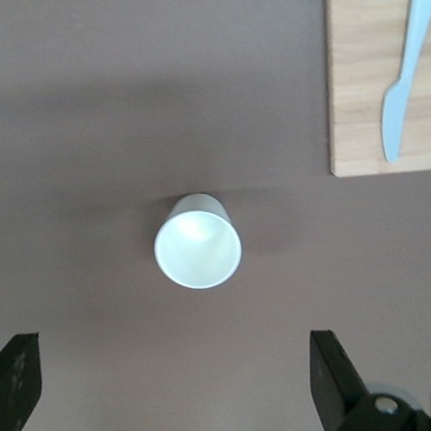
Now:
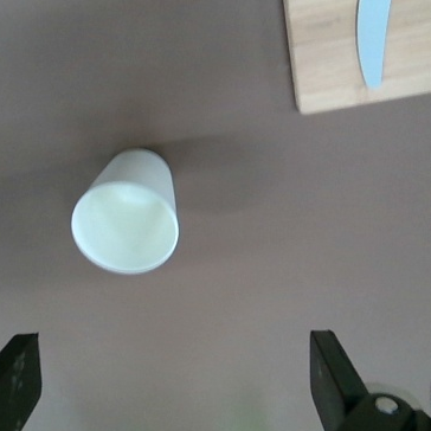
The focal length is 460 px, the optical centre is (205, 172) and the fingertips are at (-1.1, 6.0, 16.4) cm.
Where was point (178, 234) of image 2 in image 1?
[239, 259]
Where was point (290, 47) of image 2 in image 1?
[331, 125]
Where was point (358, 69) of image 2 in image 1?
[381, 146]
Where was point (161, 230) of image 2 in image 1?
[223, 256]
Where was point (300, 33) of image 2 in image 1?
[340, 116]
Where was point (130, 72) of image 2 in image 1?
[205, 134]
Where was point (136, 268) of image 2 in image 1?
[198, 285]
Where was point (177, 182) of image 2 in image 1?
[232, 222]
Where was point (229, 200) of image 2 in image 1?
[269, 243]
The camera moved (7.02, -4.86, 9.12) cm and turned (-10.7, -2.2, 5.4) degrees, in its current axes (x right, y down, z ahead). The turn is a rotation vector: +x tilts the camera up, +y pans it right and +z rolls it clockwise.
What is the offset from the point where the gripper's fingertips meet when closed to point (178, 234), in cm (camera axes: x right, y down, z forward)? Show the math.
Same point in image 1: (239, 259)
Lens distortion: small
With the camera's turn undone = (239, 259) rotated by (10.7, 2.2, -5.4) degrees = (260, 168)
Parallax in x = 260 − 178 = 82 px
Pixels from centre = 260 − 205 = 55 px
Depth = (focal length × move right − pixels from centre × move ahead) / parallax = (460 × 7.02 − 55 × 9.12) / 82 = (3229.2 − 501.6) / 82 = 2727.6 / 82 = 33.3 cm
Right of the camera = (x − centre x) × depth / focal length = (178 − 205) × 33.3 / 460 = -2.0 cm
Down from the camera = (y − centre y) × depth / focal length = (234 − 172) × 33.3 / 460 = 4.5 cm
From the fingertips = (right, down, depth) − fingertips = (-2.0, 4.5, 33.3) − (-1.1, 6.0, 16.4) = (-0.9, -1.5, 16.9) cm
Between the fingers? no
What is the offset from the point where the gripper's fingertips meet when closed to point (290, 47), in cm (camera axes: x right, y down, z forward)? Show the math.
Same point in image 1: (331, 125)
Lens distortion: small
With the camera's turn undone = (331, 125) rotated by (10.7, 2.2, -5.4) degrees = (346, 21)
Parallax in x = 346 − 290 = 56 px
Pixels from centre = 346 − 205 = 141 px
Depth = (focal length × move right − pixels from centre × move ahead) / parallax = (460 × 7.02 − 141 × 9.12) / 56 = (3229.2 − 1285.92) / 56 = 1943.28 / 56 = 34.7 cm
Right of the camera = (x − centre x) × depth / focal length = (290 − 205) × 34.7 / 460 = 6.4 cm
Down from the camera = (y − centre y) × depth / focal length = (47 − 172) × 34.7 / 460 = -9.4 cm
From the fingertips = (right, down, depth) − fingertips = (6.4, -9.4, 34.7) − (-1.1, 6.0, 16.4) = (7.5, -15.4, 18.3) cm
Between the fingers? no
